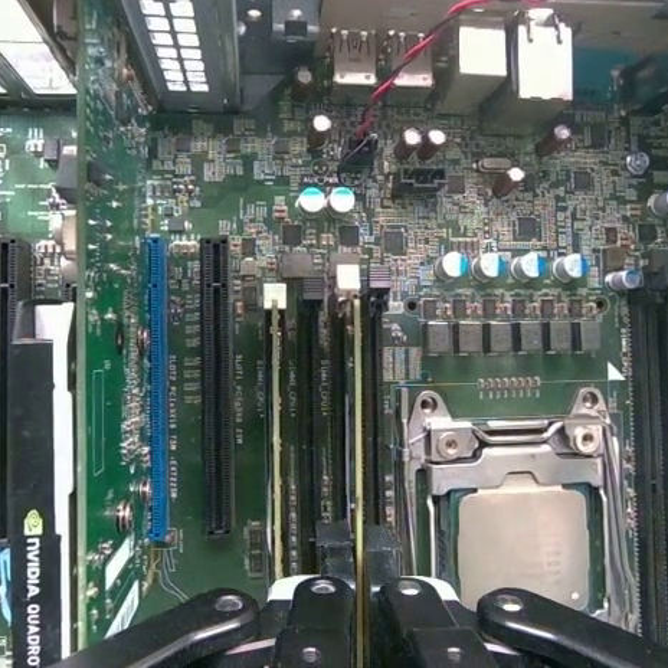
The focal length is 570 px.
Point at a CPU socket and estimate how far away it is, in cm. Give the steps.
Position in the image: (524, 518)
Endpoints: (404, 509), (624, 508)
Span in the image = sqrt((624 - 404)^2 + (509 - 508)^2) = 220 px
Actual span: about 7.5 cm
Distance = focal length * actual span / span in the image = 570 * 7.5 / 220 = 19.4 cm
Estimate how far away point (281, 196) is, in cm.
18.6
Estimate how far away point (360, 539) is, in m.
0.141
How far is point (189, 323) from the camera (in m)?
0.181
